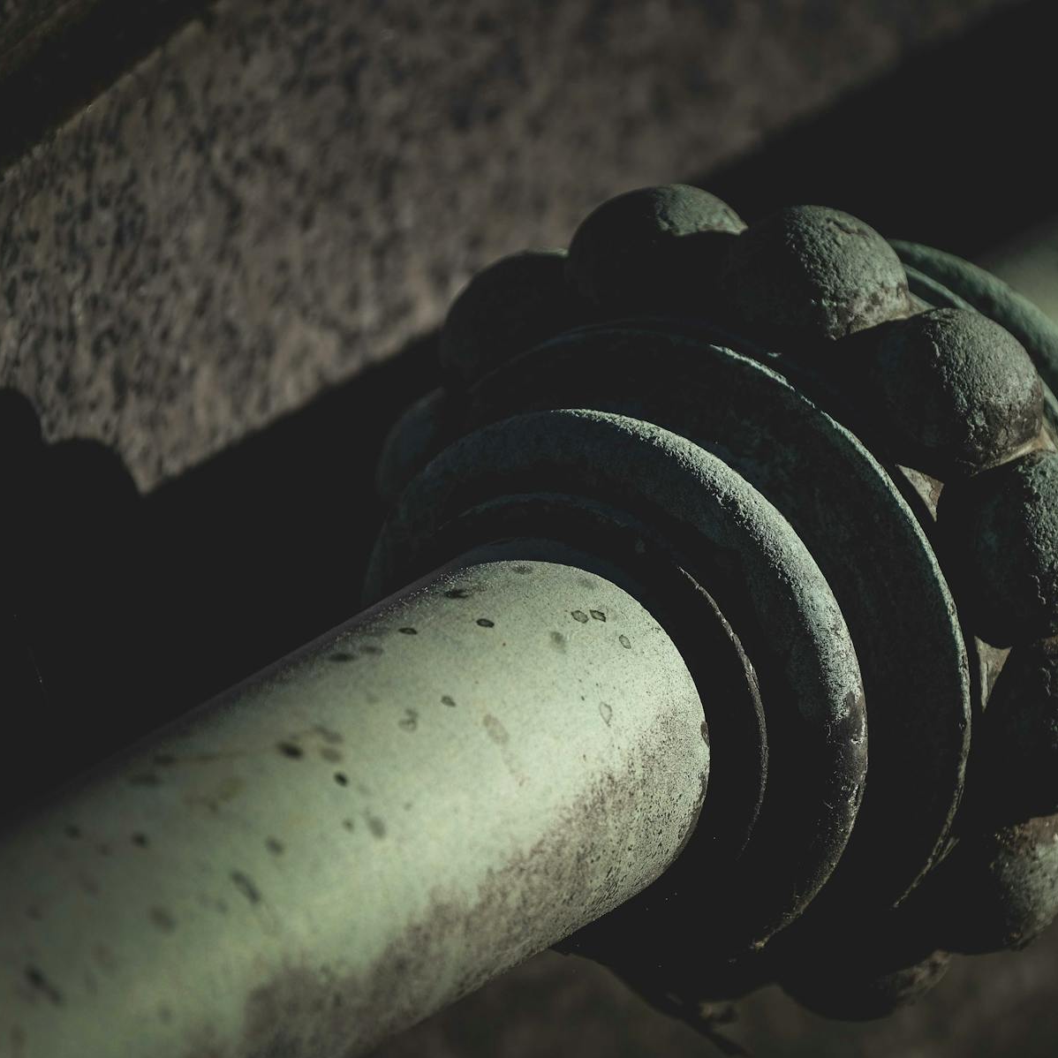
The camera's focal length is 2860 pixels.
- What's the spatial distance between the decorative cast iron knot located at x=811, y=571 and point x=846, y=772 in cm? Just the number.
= 2.8
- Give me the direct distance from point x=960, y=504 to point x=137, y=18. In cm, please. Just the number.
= 18.3
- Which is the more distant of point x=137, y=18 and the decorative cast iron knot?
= point x=137, y=18
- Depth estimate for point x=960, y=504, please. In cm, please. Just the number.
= 40.5
